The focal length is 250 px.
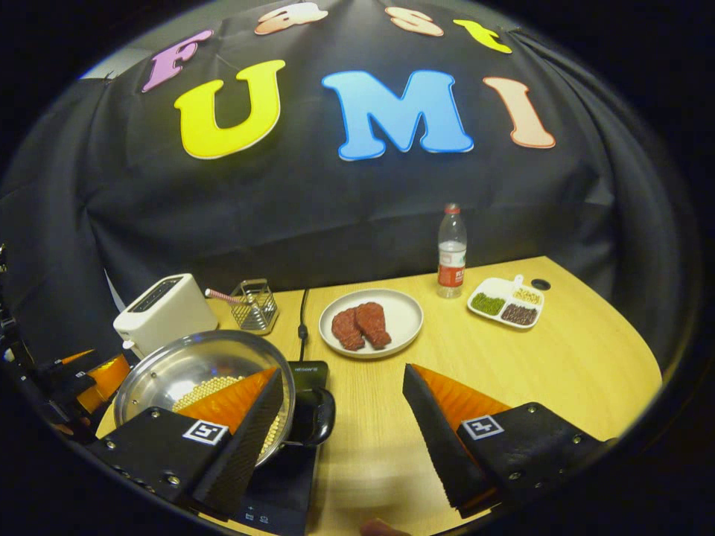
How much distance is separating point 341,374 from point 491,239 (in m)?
0.553

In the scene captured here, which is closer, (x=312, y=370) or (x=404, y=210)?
(x=312, y=370)

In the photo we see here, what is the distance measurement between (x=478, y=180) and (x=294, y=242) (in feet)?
1.705

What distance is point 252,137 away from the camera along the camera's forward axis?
44.9 centimetres

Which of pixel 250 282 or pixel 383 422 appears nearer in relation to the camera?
pixel 383 422

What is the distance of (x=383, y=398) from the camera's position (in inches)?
11.94

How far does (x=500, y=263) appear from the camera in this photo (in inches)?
24.73

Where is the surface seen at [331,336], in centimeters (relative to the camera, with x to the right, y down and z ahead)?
(-4.8, 14.7, 43.1)

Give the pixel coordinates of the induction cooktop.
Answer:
[287,476]

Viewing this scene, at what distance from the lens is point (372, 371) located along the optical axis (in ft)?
1.177

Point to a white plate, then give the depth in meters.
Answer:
[403, 316], 0.473 meters

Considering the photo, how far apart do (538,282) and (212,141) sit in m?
0.928

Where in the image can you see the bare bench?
(567, 357)

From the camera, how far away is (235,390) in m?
0.102

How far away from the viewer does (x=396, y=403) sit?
29.2 centimetres

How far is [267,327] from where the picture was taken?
0.458 meters

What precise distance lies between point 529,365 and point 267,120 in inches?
30.57

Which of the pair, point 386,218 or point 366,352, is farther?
point 386,218

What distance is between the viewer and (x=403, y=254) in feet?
2.040

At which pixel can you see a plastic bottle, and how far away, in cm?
(452,253), 47.1 cm

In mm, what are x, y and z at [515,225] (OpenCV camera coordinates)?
(461, -142, 571)
